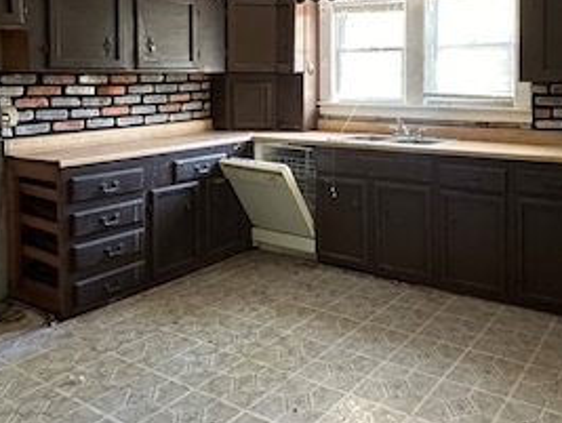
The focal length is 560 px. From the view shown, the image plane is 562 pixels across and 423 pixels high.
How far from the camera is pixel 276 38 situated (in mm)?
4438

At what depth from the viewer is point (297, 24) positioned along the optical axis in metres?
4.47

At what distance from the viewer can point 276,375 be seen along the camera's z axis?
2.78m

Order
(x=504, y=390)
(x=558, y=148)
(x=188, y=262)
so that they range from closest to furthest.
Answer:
1. (x=504, y=390)
2. (x=558, y=148)
3. (x=188, y=262)

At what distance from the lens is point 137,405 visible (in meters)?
2.67

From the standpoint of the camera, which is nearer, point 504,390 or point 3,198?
point 504,390

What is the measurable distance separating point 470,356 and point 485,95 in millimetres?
1893

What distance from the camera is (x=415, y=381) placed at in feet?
8.60

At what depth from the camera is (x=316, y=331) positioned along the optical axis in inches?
125

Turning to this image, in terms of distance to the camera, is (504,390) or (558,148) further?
(558,148)

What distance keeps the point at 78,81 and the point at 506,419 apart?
3.23 meters

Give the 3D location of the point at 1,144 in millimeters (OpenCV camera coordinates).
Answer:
(-1611, -457, 3725)

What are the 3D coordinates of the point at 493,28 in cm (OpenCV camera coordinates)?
(153, -131, 367)

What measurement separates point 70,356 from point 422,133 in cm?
256

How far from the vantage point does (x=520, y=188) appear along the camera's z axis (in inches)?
120

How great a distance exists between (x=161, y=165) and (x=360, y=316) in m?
1.58

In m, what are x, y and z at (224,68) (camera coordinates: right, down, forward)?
(-0.42, -1.16, 4.48)

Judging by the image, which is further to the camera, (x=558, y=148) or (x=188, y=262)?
(x=188, y=262)

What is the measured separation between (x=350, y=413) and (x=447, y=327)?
0.90 meters

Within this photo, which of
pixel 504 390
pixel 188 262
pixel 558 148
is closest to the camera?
pixel 504 390

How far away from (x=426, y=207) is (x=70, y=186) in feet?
6.73

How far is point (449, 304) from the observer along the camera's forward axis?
3371 millimetres

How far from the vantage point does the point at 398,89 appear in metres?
4.29
